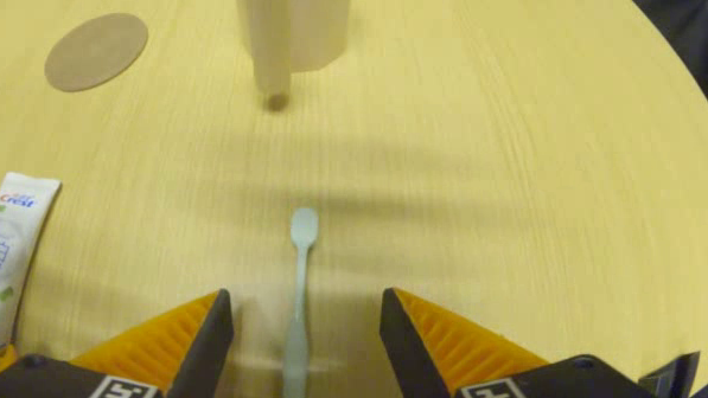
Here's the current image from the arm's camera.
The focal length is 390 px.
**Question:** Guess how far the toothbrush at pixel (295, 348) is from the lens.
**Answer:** Around 6.6 inches.

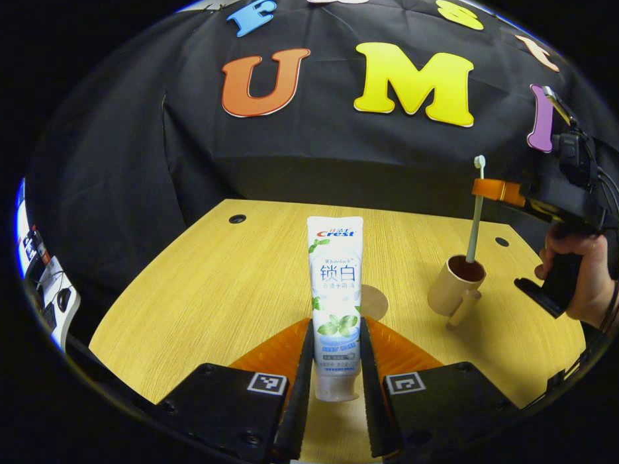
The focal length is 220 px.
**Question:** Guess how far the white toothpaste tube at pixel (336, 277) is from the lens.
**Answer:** Around 4.7 inches.

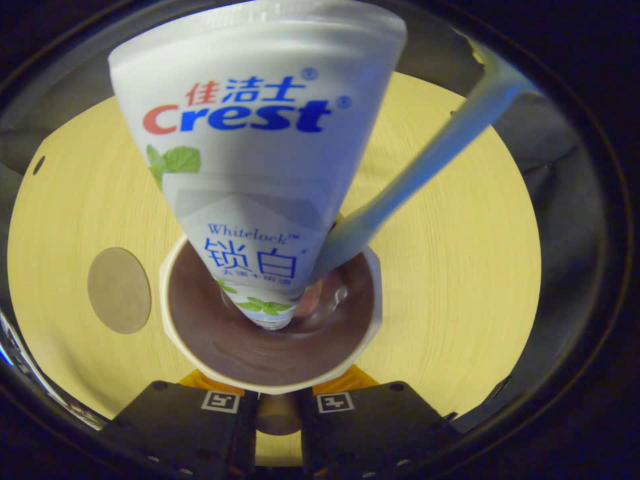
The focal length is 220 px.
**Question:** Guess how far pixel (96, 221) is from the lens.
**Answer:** Around 5.4 inches.

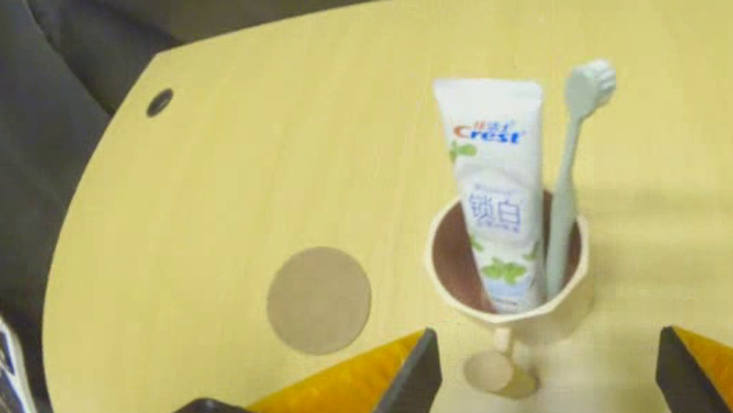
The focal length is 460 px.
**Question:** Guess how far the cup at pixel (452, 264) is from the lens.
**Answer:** Around 8.6 inches.

